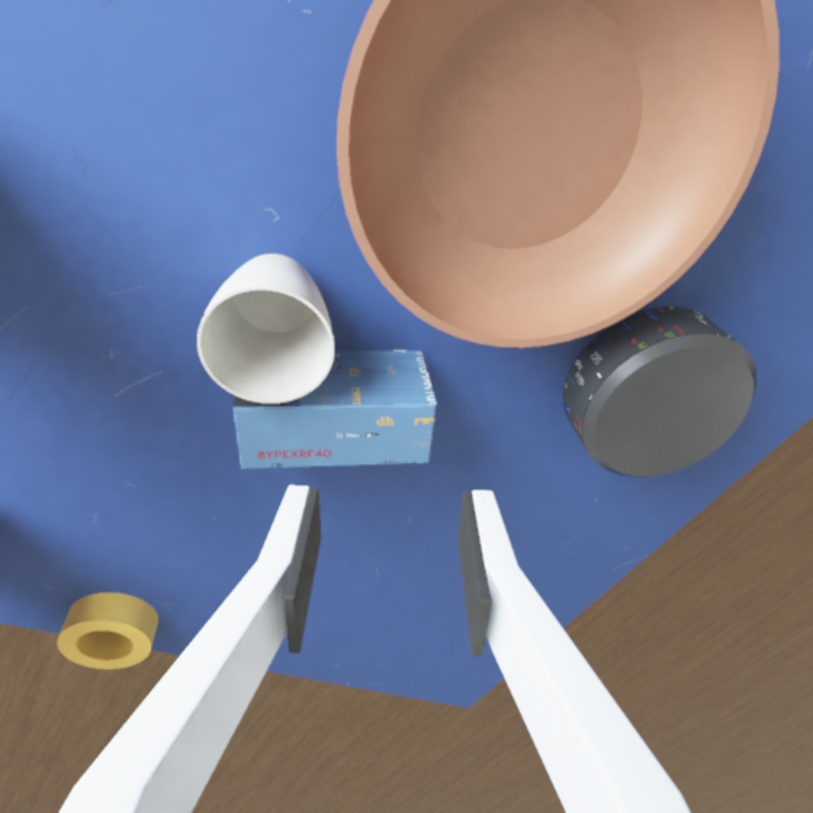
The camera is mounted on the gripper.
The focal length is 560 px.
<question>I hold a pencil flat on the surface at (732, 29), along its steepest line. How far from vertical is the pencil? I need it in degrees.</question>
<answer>28</answer>
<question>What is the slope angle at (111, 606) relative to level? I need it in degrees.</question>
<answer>90</answer>
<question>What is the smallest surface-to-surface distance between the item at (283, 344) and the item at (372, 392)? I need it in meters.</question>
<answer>0.006</answer>
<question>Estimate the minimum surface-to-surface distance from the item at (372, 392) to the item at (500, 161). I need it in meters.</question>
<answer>0.028</answer>
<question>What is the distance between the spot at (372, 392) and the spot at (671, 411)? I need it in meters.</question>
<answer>0.143</answer>
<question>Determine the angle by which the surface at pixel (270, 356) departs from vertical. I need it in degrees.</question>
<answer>10</answer>
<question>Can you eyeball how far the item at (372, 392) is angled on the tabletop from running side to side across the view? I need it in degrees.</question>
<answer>4</answer>
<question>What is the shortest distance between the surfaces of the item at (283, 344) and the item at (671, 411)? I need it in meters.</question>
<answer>0.124</answer>
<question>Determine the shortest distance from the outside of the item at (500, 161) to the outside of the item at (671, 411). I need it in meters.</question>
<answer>0.026</answer>
